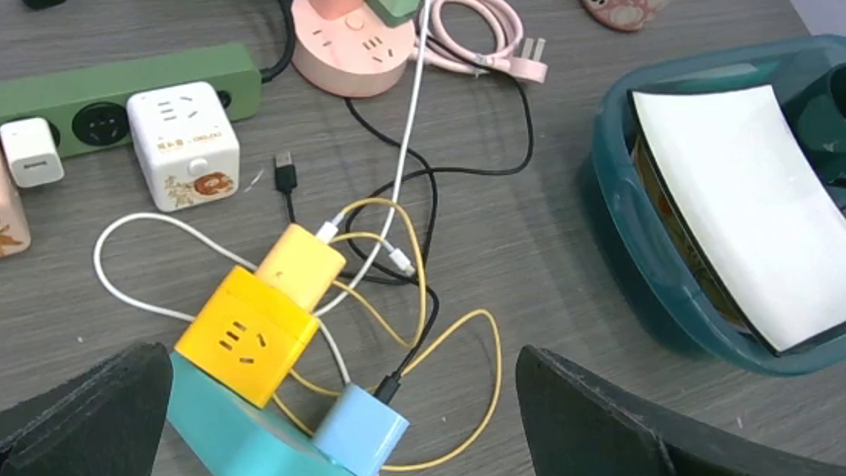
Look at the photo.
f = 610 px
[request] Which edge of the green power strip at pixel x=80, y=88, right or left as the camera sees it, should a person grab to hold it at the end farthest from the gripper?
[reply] left
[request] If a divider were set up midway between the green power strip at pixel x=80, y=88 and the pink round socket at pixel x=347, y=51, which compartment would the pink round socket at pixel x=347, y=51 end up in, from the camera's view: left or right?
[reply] right
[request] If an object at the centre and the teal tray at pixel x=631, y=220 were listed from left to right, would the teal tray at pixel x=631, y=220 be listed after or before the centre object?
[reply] after
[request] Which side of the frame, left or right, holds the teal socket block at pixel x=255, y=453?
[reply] left
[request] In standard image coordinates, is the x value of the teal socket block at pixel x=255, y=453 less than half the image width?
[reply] yes
